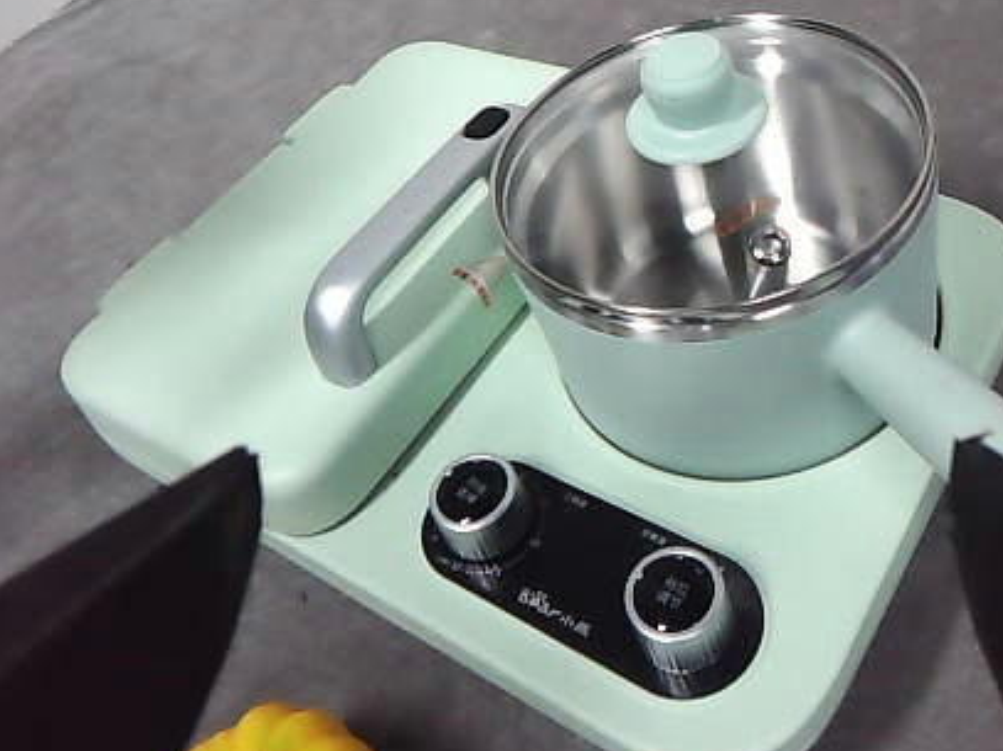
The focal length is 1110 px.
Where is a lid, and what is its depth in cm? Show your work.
Location: (723, 168)
Opposite edges: (508, 245), (925, 102)
Span in pixels = √((925 − 508)² + (245 − 102)²) = 441 px
Real span ≈ 15.1 cm
Distance from the camera = focal length × real span ÷ span in pixels = 1110 × 15.1 ÷ 441 = 38.0 cm
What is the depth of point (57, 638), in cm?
8.4
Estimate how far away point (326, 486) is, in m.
0.411
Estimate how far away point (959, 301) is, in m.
0.433
